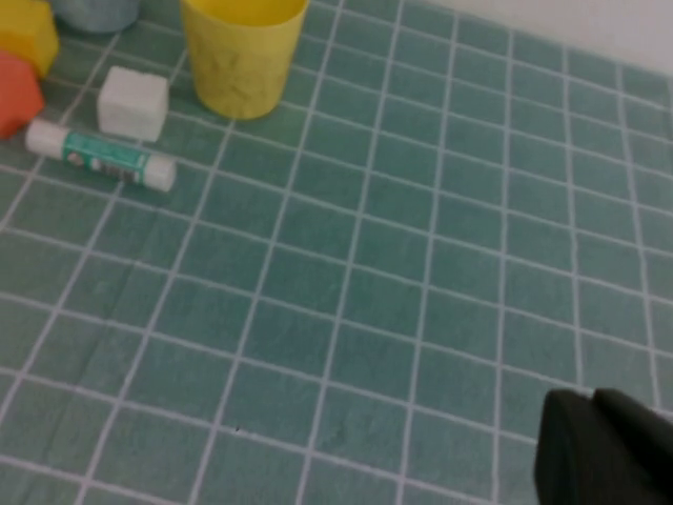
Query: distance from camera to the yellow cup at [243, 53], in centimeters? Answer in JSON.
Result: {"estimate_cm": 38.2}
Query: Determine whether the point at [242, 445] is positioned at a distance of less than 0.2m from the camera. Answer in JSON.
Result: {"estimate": false}
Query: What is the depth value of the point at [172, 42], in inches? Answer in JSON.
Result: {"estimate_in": 18.7}
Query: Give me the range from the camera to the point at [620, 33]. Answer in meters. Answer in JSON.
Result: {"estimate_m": 0.572}
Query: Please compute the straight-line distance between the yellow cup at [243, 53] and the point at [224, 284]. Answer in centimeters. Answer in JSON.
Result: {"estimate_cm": 13.9}
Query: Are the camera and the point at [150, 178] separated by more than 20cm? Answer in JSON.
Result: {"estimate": true}
